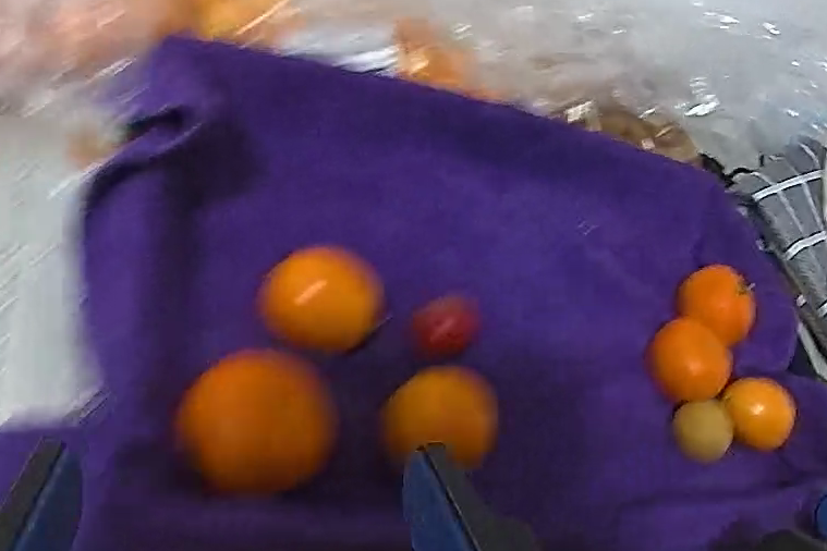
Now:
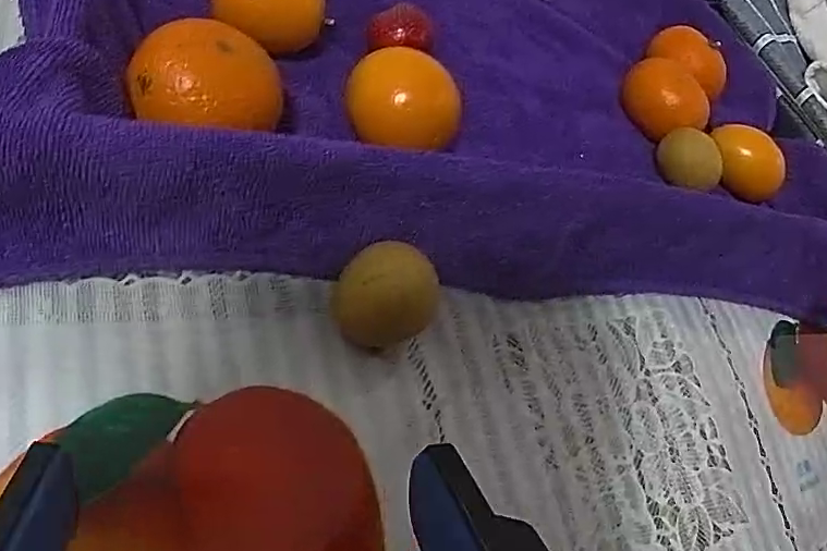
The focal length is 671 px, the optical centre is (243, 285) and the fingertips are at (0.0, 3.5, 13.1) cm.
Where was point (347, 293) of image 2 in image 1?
out of view
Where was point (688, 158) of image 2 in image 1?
[700, 437]
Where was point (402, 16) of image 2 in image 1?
[449, 307]
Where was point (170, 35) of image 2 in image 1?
[227, 376]
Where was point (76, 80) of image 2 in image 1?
[139, 456]
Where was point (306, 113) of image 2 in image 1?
[356, 420]
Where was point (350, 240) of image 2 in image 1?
out of view
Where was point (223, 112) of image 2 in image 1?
[276, 472]
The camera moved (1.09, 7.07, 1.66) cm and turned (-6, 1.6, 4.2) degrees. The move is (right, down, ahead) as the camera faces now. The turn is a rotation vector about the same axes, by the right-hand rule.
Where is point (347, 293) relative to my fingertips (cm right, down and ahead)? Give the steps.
Same point in image 1: out of view, so can't triangulate
Depth ≈ 15.0 cm
Right of the camera = (x − centre x) × depth / focal length = (347 − 243) × 15.0 / 671 = 2.3 cm
Down from the camera = (y − centre y) × depth / focal length = (293 − 285) × 15.0 / 671 = 0.2 cm
From the fingertips = (right, down, depth) − fingertips = (2.3, 0.2, 15.0) − (0.0, 3.5, 13.1) = (2.3, -3.3, 1.9) cm
Between the fingers? no
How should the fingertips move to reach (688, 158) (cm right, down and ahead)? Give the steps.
Same point in image 1: (700, 437)
Lens distortion: too large to triangulate
Depth ≈ 21.0 cm
Right of the camera ≈ 16.8 cm
Down from the camera ≈ -4.8 cm
From the fingertips = (right, down, depth) − fingertips = (16.8, -4.8, 21.0) − (0.0, 3.5, 13.1) = (16.8, -8.3, 7.9) cm
Between the fingers? no
